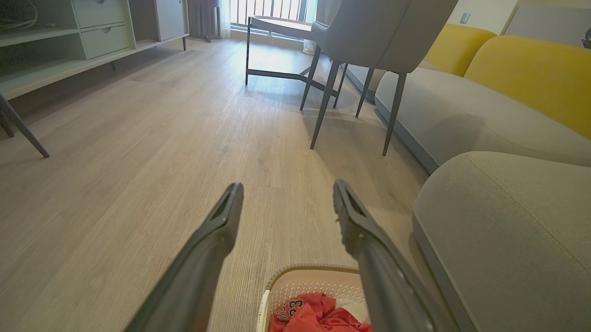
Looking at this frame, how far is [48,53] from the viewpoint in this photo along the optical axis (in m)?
1.12

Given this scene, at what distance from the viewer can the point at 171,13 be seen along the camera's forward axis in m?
1.89

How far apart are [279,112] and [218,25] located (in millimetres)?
2368

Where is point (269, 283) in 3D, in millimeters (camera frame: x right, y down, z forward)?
(-44, 228, 404)

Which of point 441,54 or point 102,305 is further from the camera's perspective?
point 441,54

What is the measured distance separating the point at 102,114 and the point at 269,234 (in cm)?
107.9

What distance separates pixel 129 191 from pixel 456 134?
1216mm

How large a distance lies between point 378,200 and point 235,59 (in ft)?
6.94

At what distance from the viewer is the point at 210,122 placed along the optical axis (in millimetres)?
1193

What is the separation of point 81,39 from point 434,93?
1783mm

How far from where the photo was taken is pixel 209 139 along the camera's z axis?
3.452 feet

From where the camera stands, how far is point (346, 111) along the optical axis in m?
1.59

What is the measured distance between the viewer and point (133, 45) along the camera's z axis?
1481 millimetres

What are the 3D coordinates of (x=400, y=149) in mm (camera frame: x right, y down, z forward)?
(590, -50, 1251)

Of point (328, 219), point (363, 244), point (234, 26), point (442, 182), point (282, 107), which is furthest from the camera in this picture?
point (234, 26)

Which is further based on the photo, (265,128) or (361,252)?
(265,128)

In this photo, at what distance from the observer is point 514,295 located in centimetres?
37.4

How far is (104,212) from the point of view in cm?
65.6

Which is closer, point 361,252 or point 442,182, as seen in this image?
point 361,252

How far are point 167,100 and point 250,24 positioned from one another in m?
0.75

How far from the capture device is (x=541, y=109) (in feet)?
3.56

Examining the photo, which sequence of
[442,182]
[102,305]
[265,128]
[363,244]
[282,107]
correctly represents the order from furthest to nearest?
[282,107] > [265,128] > [442,182] > [102,305] > [363,244]

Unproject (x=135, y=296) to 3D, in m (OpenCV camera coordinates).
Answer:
(-0.345, 0.303, 0.474)
